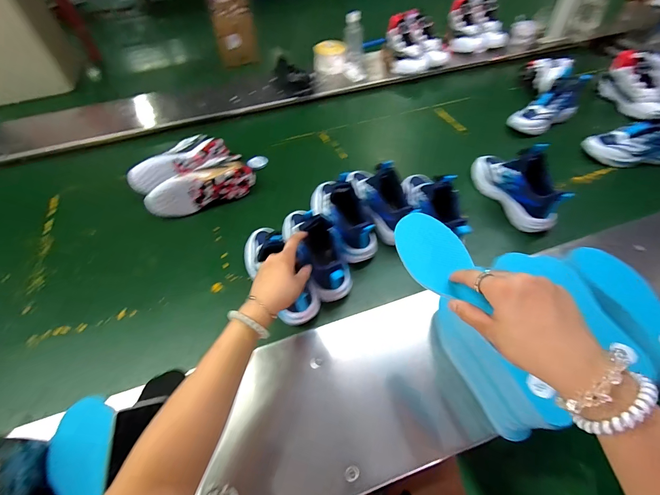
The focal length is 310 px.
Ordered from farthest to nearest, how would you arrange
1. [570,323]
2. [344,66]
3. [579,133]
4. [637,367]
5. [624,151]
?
[344,66]
[579,133]
[624,151]
[637,367]
[570,323]

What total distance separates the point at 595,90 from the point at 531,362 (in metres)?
1.17

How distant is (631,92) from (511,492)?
1221 millimetres

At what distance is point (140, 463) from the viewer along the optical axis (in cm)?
30.6

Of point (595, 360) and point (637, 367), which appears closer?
point (595, 360)

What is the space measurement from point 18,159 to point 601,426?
1345mm

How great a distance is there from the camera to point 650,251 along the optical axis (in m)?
0.60

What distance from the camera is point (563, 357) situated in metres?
0.24

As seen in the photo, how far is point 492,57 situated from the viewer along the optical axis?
3.780 feet

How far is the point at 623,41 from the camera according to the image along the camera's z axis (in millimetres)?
1171

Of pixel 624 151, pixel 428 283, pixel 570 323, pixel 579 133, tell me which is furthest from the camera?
pixel 579 133

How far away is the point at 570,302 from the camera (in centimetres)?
26.4

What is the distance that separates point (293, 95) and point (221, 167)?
44.3cm

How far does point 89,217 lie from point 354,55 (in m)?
0.99

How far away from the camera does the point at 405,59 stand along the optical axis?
3.444 feet

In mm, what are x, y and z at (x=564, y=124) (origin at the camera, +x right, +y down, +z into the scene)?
(705, -370, 935)

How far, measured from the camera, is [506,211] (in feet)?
2.28

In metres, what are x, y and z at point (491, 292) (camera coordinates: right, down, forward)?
(0.146, 0.041, 0.281)

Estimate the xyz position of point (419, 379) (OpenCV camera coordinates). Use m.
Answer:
(0.185, 0.274, 0.646)

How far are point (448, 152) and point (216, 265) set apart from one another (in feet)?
2.42

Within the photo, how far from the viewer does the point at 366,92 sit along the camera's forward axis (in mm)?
1113

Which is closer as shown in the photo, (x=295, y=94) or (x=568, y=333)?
(x=568, y=333)
